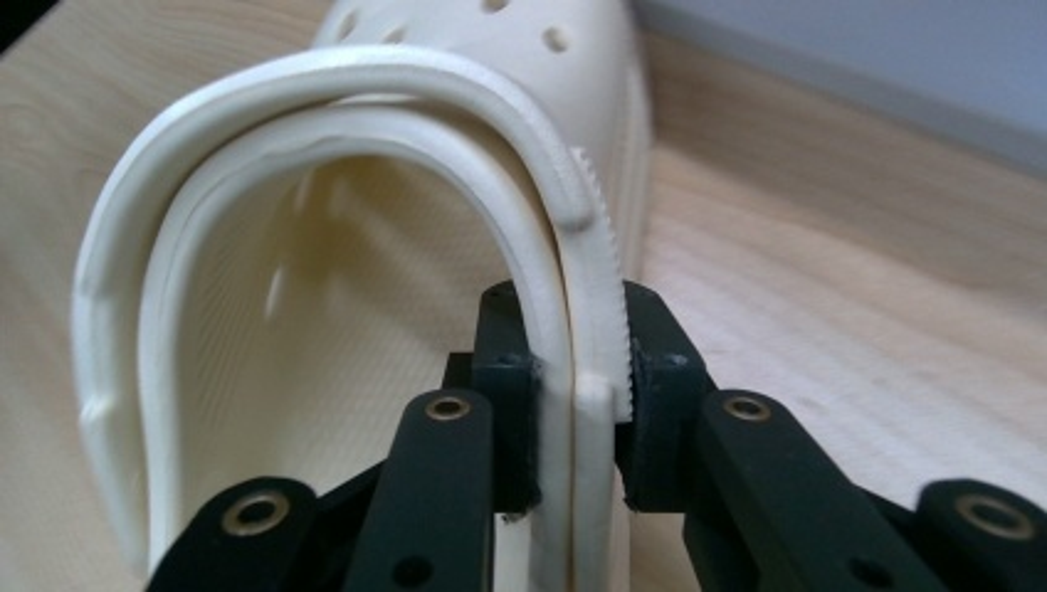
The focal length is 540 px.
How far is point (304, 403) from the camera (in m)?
0.169
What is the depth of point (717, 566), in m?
0.067
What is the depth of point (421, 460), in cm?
6.2
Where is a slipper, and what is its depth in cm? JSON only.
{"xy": [290, 336], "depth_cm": 16.6}
